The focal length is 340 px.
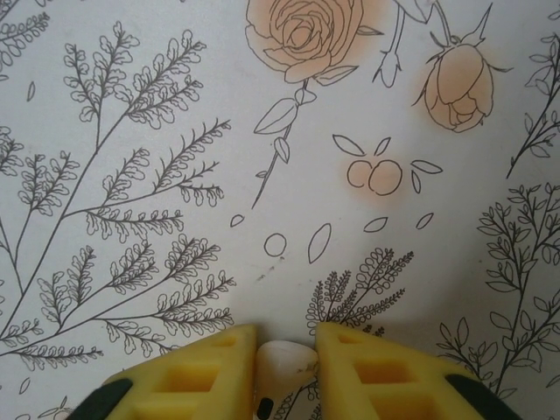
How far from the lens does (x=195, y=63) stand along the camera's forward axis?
81 mm

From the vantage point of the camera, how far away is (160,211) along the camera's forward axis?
0.088 m

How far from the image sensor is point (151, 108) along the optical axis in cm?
8.3

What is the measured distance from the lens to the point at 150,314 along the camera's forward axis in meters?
0.095

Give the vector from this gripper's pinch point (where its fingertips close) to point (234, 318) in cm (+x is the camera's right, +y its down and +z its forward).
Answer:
(-1.4, -0.6, 0.0)

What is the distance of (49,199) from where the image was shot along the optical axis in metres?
0.090

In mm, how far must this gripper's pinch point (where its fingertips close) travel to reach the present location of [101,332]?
53

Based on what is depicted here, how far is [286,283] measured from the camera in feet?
0.297

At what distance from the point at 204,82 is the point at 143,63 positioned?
15 mm

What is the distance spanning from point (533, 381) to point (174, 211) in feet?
0.351

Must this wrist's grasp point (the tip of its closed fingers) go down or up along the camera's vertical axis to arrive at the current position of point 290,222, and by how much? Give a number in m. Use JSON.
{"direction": "up", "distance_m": 0.032}

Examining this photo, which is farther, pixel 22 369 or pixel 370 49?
pixel 22 369

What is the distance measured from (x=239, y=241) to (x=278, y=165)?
0.022m

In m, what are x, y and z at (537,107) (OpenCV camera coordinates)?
(0.059, -0.024, 0.078)

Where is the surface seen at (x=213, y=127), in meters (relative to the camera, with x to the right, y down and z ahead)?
(-0.017, -0.020, 0.084)

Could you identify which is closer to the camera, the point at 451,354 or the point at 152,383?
the point at 152,383

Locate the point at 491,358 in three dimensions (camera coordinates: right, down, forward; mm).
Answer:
(57, 40, 92)

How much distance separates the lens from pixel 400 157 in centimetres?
8.2

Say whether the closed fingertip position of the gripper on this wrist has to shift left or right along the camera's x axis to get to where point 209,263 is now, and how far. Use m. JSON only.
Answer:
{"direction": "left", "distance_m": 0.021}

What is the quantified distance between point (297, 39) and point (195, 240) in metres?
0.055

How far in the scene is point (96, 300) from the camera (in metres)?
0.095

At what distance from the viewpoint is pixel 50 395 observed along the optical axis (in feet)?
0.334

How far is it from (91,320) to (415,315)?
0.294 ft

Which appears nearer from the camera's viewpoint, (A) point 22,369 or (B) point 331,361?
(B) point 331,361

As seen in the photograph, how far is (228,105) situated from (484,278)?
0.256 ft
